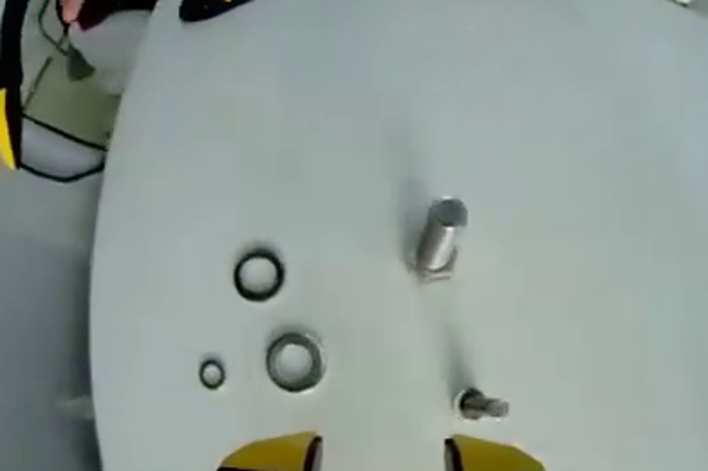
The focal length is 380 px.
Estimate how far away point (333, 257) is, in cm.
24.1
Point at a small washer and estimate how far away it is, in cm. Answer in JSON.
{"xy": [257, 257], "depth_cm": 24.0}
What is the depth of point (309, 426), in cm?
20.9
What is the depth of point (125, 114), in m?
0.284
